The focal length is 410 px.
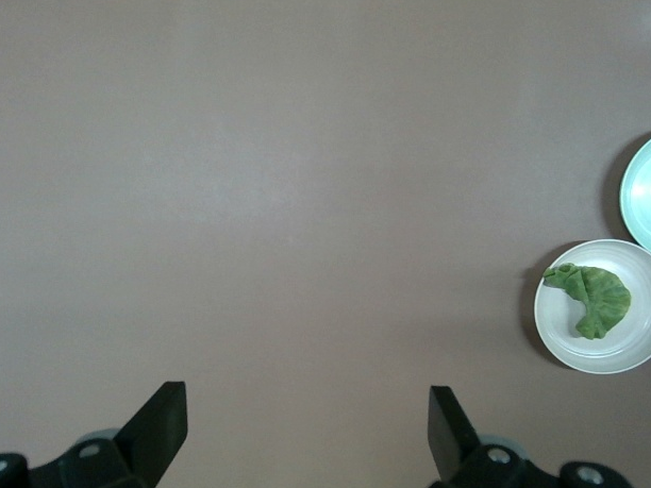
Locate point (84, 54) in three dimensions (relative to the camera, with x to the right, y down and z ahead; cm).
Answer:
(-38.2, -30.0, 66.0)

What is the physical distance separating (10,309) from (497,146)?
0.832 meters

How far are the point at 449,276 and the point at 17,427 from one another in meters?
0.768

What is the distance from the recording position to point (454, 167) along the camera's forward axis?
616mm

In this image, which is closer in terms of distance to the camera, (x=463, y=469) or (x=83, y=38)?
(x=463, y=469)

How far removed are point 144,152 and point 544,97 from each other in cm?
61.7

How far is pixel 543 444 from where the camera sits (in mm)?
626

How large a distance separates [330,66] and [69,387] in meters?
0.677

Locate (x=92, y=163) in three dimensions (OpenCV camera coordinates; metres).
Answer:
(-0.376, -0.130, 0.670)

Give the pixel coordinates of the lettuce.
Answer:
[595,297]

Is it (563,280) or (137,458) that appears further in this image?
(563,280)

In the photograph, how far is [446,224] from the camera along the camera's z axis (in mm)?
622

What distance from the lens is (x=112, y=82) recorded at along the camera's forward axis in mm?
659

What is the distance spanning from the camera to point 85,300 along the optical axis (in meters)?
0.684

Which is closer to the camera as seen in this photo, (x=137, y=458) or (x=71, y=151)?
(x=137, y=458)

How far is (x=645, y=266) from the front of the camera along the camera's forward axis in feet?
1.891

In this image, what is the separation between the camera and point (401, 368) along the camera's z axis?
641 mm

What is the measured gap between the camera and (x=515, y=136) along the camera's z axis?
0.605m
